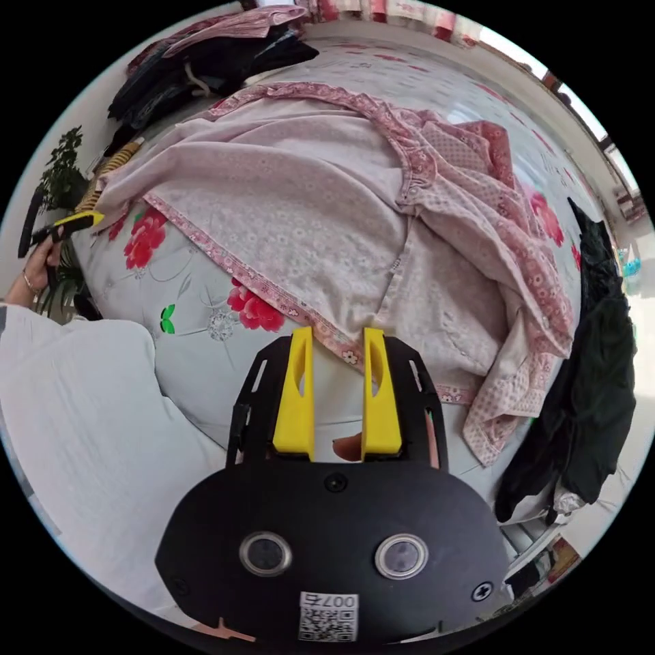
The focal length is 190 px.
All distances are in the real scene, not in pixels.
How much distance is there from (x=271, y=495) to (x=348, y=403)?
117 mm

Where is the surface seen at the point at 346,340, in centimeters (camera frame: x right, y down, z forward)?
(1.6, 0.6, 14.8)

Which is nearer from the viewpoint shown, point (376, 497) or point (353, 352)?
point (376, 497)

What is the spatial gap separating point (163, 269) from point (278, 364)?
210 millimetres

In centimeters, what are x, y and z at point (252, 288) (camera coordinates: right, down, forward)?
(-6.4, -3.9, 15.6)

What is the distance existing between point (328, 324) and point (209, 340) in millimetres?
113

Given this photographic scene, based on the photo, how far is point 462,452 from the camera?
5.92 inches

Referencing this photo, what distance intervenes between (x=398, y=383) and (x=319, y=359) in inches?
3.30

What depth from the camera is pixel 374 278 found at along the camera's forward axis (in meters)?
0.152

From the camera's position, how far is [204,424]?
0.529ft

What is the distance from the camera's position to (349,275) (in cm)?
15.1

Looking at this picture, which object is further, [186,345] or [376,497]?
[186,345]

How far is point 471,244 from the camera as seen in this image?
13.0 centimetres

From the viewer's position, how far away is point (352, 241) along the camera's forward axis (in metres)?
0.152

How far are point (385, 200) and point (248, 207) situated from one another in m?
0.133

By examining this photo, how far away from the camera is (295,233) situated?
153mm

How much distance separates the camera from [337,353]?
14.9 centimetres

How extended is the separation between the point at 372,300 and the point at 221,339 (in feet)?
0.452

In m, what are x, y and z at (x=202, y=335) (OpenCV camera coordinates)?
(-0.118, 0.002, 0.162)

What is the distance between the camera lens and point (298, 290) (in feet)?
0.502

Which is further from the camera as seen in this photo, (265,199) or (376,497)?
(265,199)
